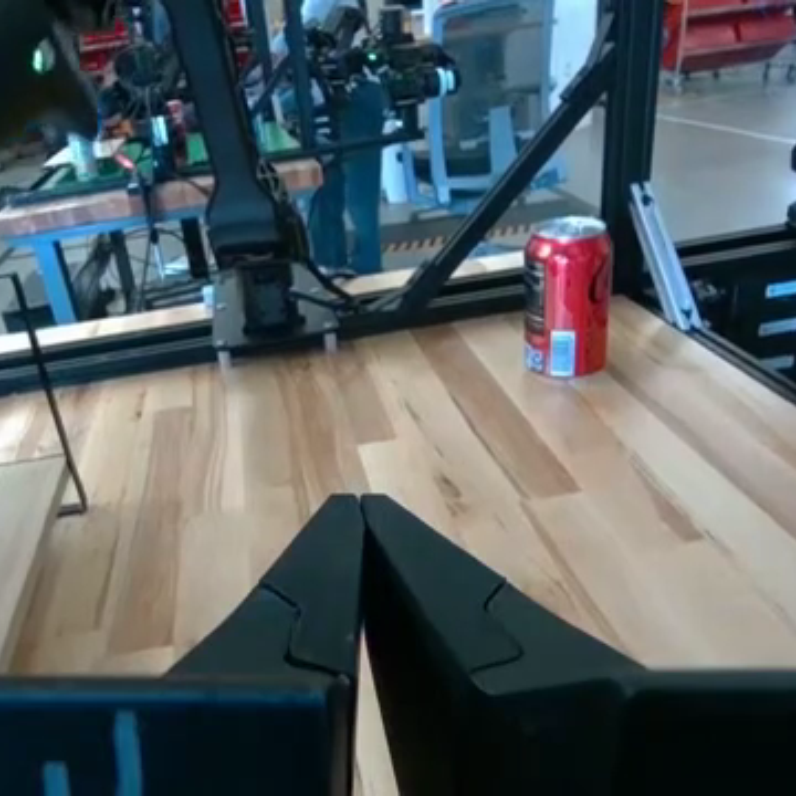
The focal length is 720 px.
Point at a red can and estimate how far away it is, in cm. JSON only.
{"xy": [569, 244], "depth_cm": 54.4}
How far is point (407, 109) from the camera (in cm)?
177.2
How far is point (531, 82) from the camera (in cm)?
270.3
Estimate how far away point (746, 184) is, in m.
3.253
